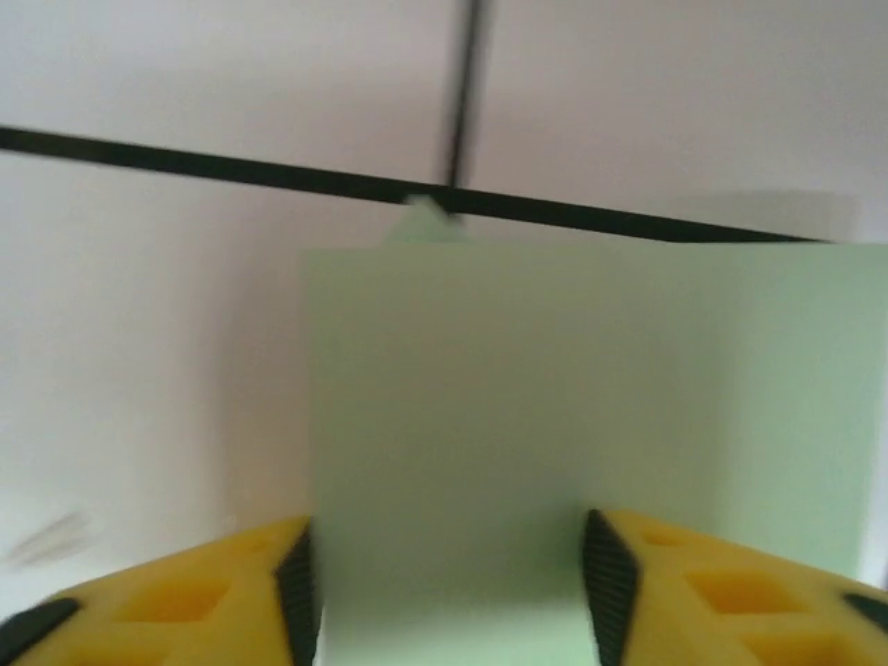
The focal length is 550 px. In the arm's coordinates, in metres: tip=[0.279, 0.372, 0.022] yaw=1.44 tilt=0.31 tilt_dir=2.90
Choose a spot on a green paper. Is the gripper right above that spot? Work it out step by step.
Green paper: pixel (557, 416)
Where the gripper would land: (453, 519)
Gap right in the image ≈ 0.020 m
Gap up in the image ≈ 0.019 m
Image right, in the arm's axes = (cos(yaw), sin(yaw)) = (cos(1.44), sin(1.44)) = (0.130, 0.991)
Image up, in the arm's axes = (-sin(yaw), cos(yaw)) = (-0.991, 0.130)
Move = gap right × image right + gap up × image up = 0.020 × (0.130, 0.991) + 0.019 × (-0.991, 0.130) = (-0.016, 0.022) m
Target = tip + move = (0.279, 0.372) + (-0.016, 0.022) = (0.263, 0.394) m
Distance to move = √((-0.016)² + 0.022²) = 0.027 m
Lined up (within 0.02 m)? 0.027 ≥ 0.02, so no
